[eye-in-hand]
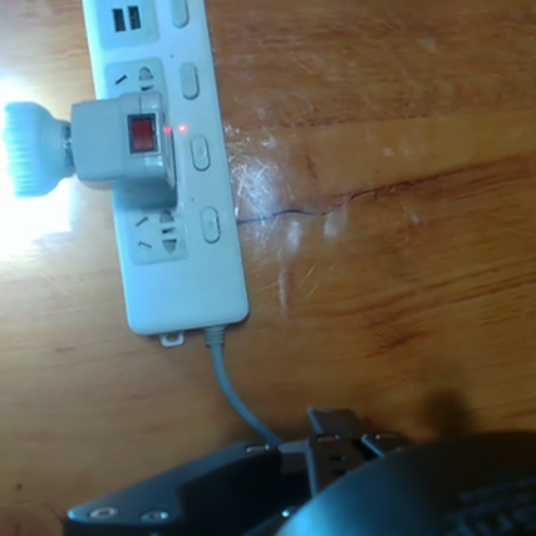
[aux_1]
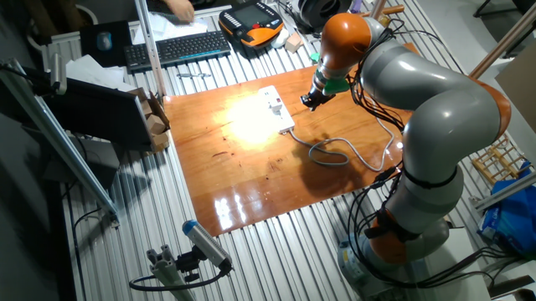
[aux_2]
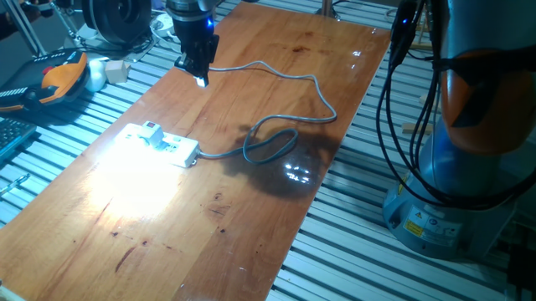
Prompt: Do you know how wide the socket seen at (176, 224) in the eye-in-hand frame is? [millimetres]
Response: 32 millimetres

